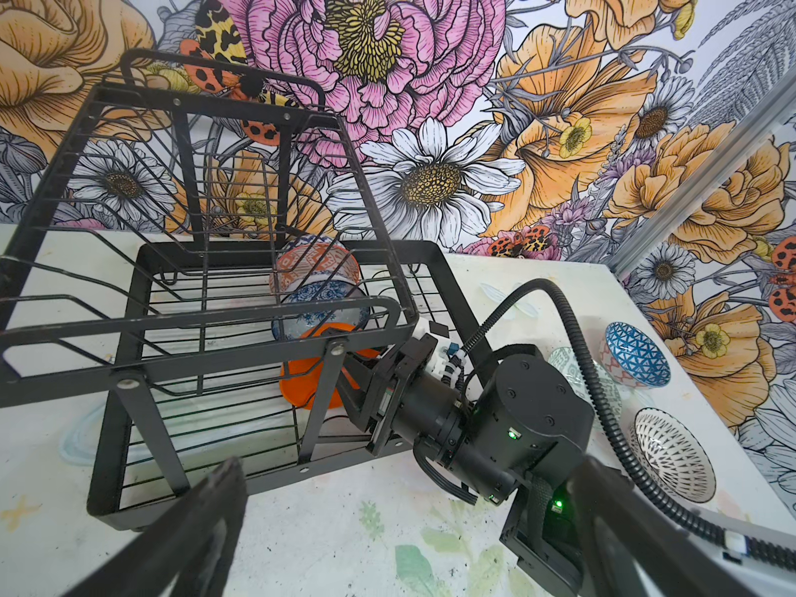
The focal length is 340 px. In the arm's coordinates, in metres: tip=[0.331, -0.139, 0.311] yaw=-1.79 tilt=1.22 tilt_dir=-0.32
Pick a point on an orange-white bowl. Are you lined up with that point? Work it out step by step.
Orange-white bowl: pixel (307, 264)
Going straight down, the gripper lands at: (320, 573)
Error right in the picture ~ -0.073 m
Error up in the picture ~ 0.264 m
Picture right, in the arm's axes = (cos(yaw), sin(yaw)) = (cos(-1.79), sin(-1.79)) = (-0.217, -0.976)
Picture up, in the arm's axes = (-sin(yaw), cos(yaw)) = (0.976, -0.217)
Move = error right * picture right + error up * picture up = -0.073 * (-0.217, -0.976) + 0.264 * (0.976, -0.217) = (0.274, 0.014) m
Target = tip + move = (0.331, -0.139) + (0.274, 0.014) = (0.605, -0.125) m
Length of the move = sqrt(0.274**2 + 0.014**2) = 0.274 m
Lined up (within 0.02 m)? 0.274 >= 0.02, so no
